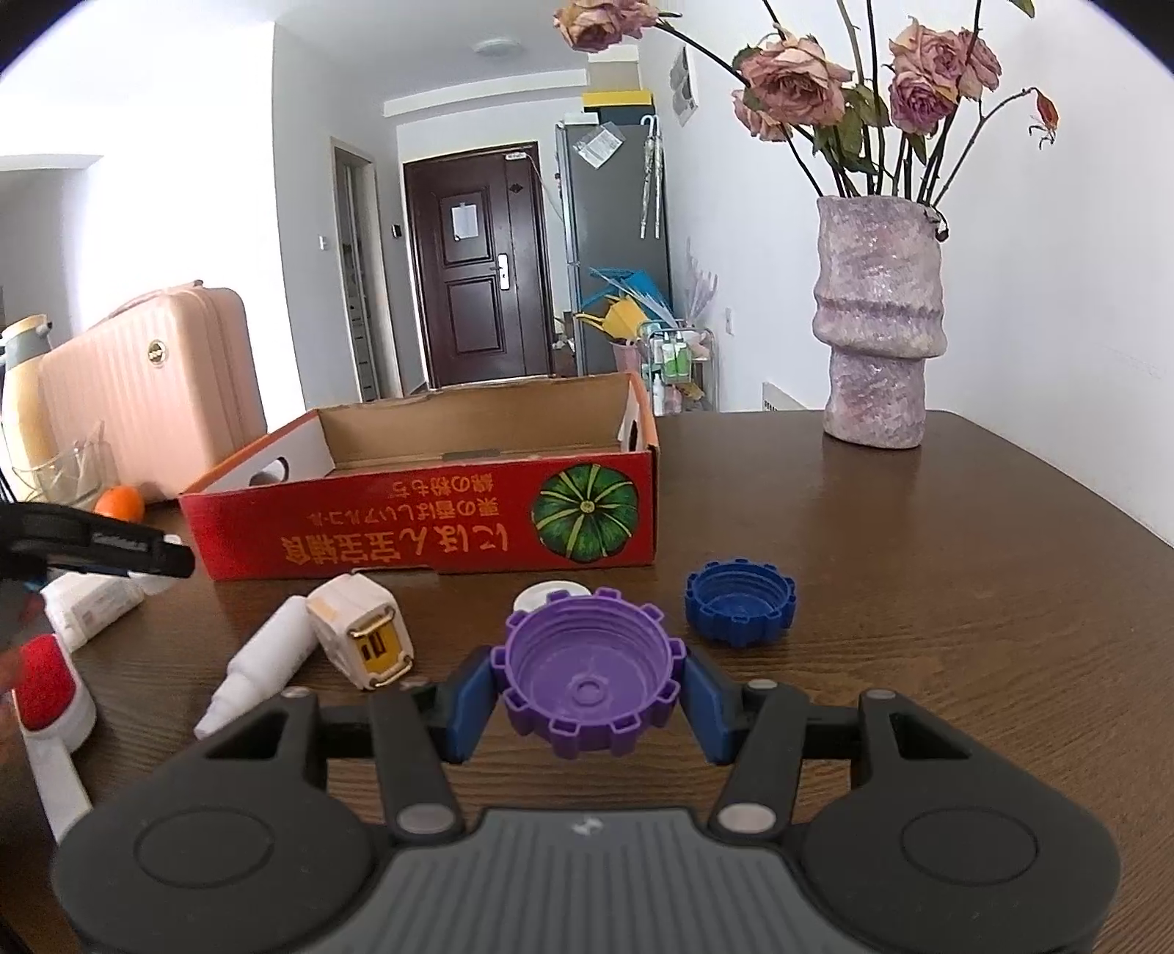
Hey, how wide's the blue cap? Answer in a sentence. That'd be about 51 millimetres.
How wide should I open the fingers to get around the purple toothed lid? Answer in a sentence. I'd estimate 44 millimetres.
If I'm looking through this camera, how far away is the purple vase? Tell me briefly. Around 397 millimetres.
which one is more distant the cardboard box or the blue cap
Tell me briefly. Looks like the cardboard box.
